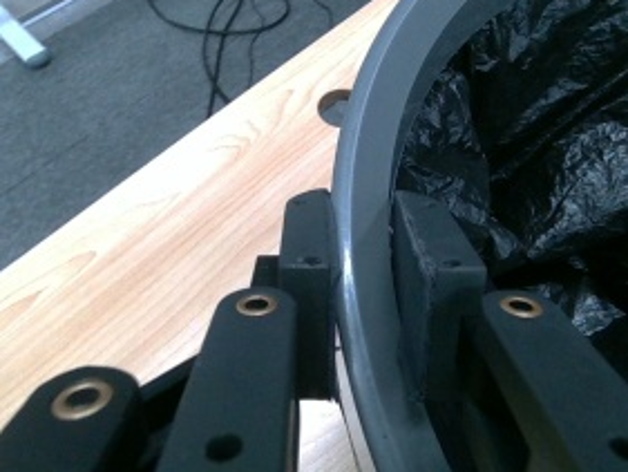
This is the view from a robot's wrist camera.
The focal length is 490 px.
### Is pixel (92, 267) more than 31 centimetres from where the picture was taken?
yes

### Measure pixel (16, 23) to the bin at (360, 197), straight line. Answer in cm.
171.9 centimetres

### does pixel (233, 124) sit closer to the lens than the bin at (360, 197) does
no

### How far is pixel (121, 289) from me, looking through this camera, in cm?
39.2 centimetres

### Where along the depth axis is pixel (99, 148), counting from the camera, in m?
1.256 metres

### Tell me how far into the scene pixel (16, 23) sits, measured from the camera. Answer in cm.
144.5 centimetres

